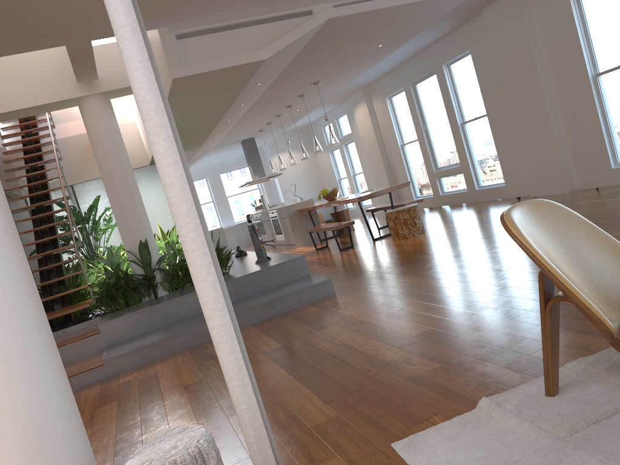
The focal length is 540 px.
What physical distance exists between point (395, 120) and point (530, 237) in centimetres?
940

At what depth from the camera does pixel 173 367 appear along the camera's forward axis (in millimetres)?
4101

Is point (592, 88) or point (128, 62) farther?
point (592, 88)

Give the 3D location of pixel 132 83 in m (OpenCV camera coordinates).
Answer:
(-0.61, -0.51, 1.84)

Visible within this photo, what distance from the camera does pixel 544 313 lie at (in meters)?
1.90

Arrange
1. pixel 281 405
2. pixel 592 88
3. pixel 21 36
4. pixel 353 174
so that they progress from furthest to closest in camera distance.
pixel 353 174 > pixel 592 88 > pixel 21 36 > pixel 281 405

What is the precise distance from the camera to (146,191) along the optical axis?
9.87 m

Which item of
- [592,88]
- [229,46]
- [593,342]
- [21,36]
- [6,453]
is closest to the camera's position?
[6,453]

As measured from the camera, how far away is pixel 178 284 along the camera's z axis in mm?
5750

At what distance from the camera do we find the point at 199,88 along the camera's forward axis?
529 centimetres

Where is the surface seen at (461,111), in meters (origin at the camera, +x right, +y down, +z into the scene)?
(2.50, -2.01, 8.88)

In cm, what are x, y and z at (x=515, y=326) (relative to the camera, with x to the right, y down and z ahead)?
(109, 49, 284)

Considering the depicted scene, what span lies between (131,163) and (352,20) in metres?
5.66

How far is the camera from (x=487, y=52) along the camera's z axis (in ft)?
25.6

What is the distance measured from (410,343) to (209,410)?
1.17 m

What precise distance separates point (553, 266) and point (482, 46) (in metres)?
7.02

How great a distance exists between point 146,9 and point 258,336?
2710 millimetres

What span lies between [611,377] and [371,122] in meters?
9.78

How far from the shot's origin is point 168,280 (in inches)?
221

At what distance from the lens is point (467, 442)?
6.10ft

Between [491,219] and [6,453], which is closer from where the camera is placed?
[6,453]

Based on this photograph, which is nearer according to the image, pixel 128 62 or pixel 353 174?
pixel 128 62

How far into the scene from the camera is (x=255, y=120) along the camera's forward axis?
10.0m
